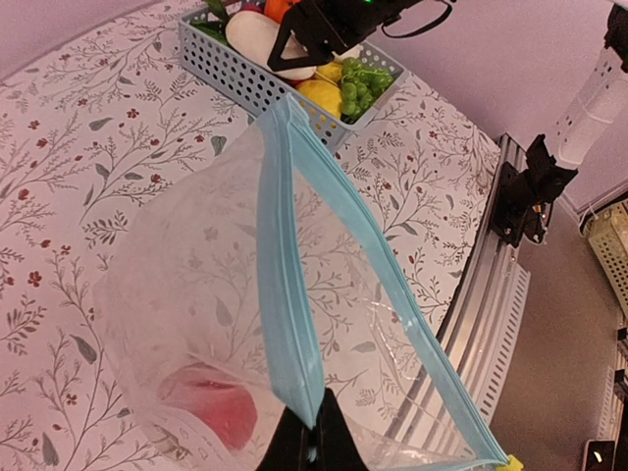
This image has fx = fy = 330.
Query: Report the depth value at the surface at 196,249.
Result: ~0.322 m
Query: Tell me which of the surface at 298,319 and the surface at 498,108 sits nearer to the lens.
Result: The surface at 298,319
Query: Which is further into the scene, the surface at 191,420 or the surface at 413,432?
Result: The surface at 413,432
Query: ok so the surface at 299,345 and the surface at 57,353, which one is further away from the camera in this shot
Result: The surface at 57,353
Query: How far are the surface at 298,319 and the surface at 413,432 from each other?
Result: ~0.315 m
